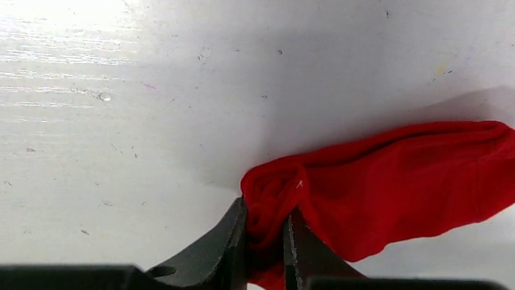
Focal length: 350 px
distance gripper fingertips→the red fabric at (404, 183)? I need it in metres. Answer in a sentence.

Distance from the claw tips to the red fabric is estimated at 0.061 m.

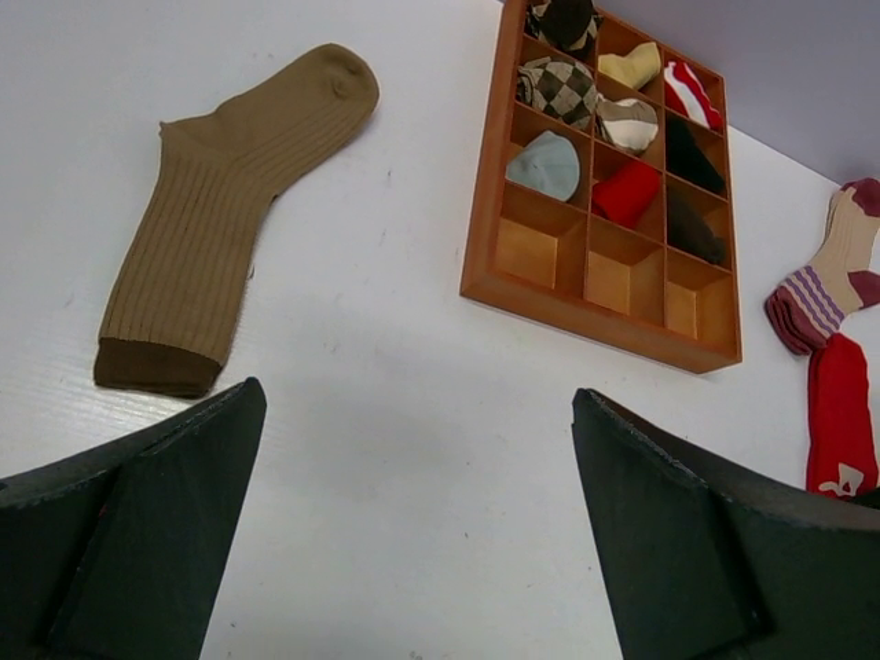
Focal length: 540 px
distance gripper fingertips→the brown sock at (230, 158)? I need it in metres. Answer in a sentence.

Distance from the claw tips to the brown sock is estimated at 0.318 m.

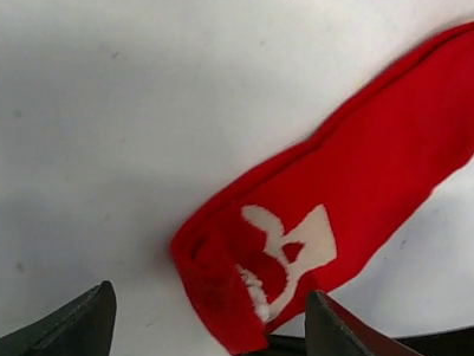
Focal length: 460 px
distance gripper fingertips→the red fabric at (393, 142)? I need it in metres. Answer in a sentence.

Distance from the claw tips to the red fabric is estimated at 0.138 m.

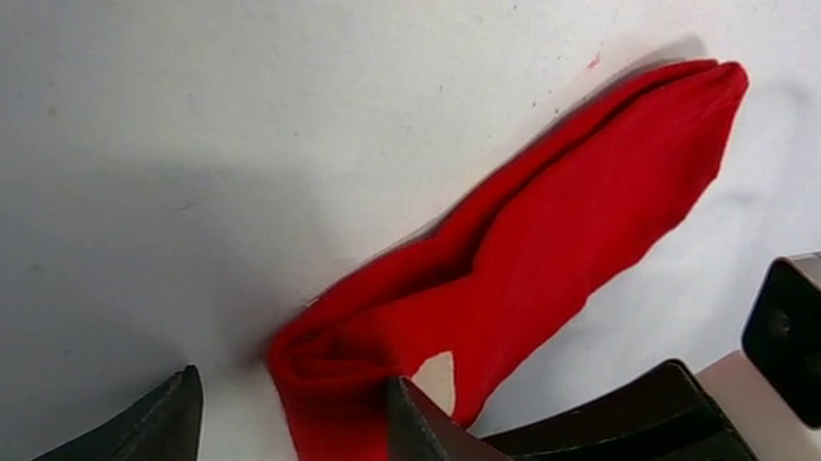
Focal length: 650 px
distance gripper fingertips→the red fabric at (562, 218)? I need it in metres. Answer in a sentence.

Distance from the claw tips to the red fabric is estimated at 0.104 m.

